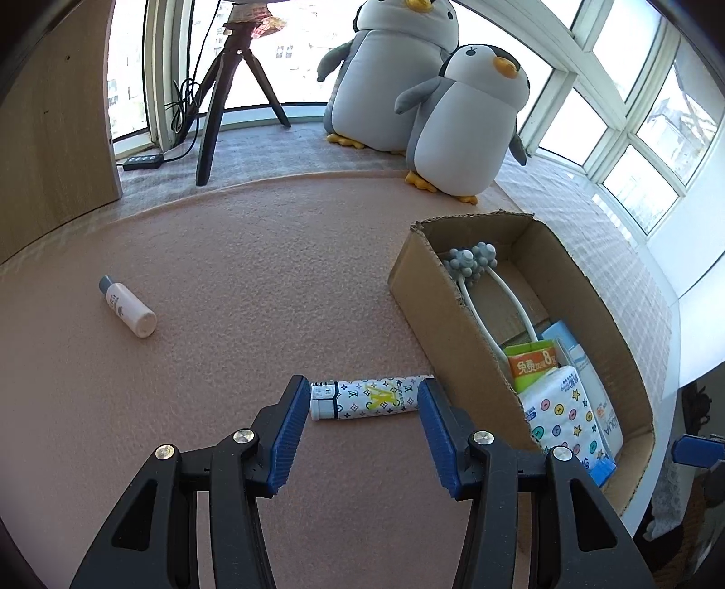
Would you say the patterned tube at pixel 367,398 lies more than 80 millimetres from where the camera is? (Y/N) Y.
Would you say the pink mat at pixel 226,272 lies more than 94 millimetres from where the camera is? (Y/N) Y.
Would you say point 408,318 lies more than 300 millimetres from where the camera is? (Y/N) N.
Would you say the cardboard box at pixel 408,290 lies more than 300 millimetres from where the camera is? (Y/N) N.
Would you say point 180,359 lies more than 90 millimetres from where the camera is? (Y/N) Y.
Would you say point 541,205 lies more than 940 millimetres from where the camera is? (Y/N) N.
